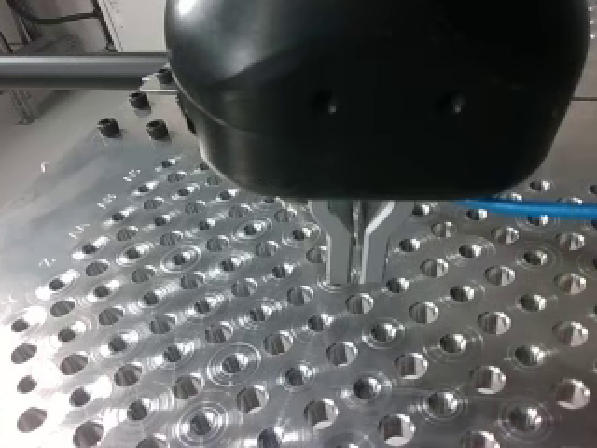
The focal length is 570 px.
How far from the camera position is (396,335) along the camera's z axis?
0.165m

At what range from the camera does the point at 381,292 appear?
17.9cm

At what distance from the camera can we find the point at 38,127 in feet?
6.721

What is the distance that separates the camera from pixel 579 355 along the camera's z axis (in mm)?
149

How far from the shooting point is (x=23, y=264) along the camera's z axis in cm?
22.3

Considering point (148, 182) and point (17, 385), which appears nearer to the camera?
point (17, 385)

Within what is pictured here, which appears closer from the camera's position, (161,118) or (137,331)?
(137,331)

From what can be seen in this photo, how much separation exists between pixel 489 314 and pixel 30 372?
14.1 centimetres

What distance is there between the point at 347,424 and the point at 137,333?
3.04 inches

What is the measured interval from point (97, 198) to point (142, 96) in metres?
0.094

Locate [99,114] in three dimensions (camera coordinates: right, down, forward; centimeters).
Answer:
(-70.0, -38.4, 204.3)

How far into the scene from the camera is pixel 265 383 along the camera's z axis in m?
0.159

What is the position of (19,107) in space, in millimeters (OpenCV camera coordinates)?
(-989, -413, 2067)

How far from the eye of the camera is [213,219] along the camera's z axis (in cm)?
22.6

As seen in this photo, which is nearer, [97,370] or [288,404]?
[288,404]

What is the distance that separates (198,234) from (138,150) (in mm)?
83

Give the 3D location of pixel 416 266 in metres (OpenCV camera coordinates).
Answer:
(0.039, 0.014, 0.186)

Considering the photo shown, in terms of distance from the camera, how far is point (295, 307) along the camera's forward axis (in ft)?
0.593

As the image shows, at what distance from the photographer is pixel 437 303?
17.2 cm

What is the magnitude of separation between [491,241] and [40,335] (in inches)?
6.05

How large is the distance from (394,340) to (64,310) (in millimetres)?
114

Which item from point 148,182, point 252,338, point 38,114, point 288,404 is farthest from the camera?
point 38,114

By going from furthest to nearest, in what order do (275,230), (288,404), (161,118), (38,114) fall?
(38,114) > (161,118) > (275,230) > (288,404)
